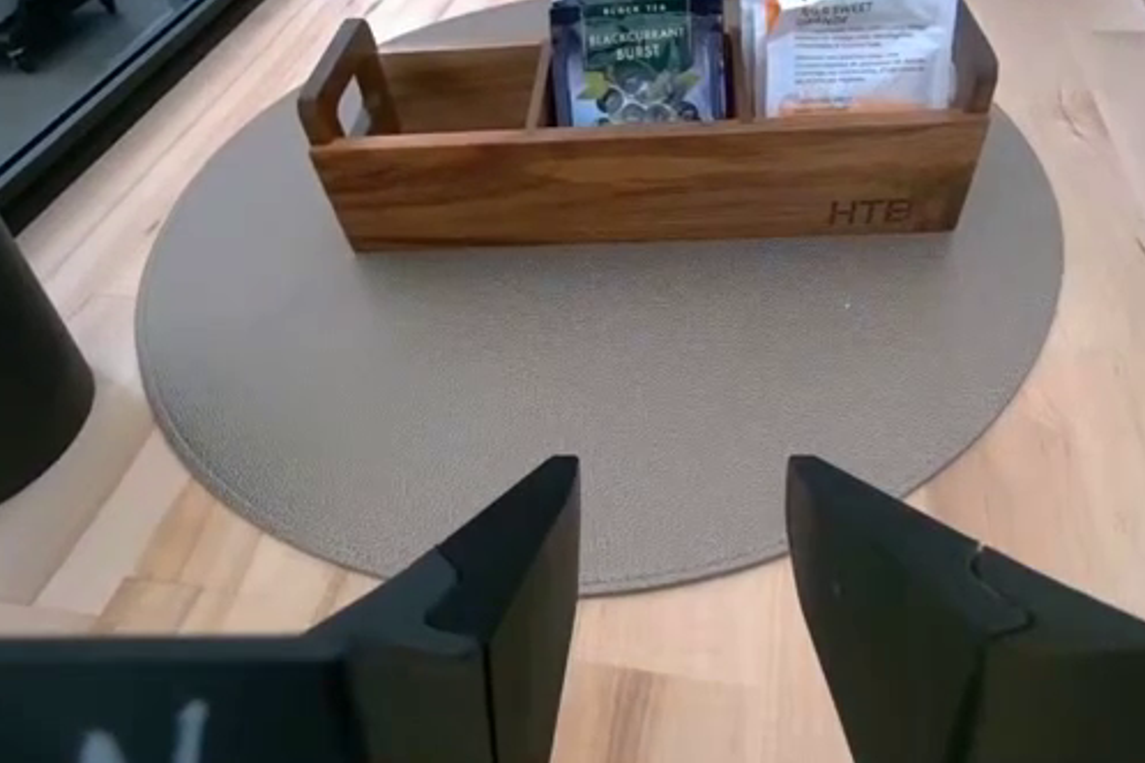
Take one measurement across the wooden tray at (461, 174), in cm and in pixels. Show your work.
Real span ≈ 23.7 cm
Opposite edges: (310, 136), (987, 118)
Span in pixels = √((987 − 310)² + (136 − 118)²) = 677 px
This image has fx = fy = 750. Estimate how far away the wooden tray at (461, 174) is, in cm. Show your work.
Depth = focal length × real span / span in pixels = 750 × 23.7 / 677 = 26.3 cm
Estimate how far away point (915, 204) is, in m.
0.28
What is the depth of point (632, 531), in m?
0.21
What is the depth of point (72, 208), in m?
0.34
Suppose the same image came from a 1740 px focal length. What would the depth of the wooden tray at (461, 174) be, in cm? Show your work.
Depth = focal length × real span / span in pixels = 1740 × 23.7 / 677 = 60.9 cm
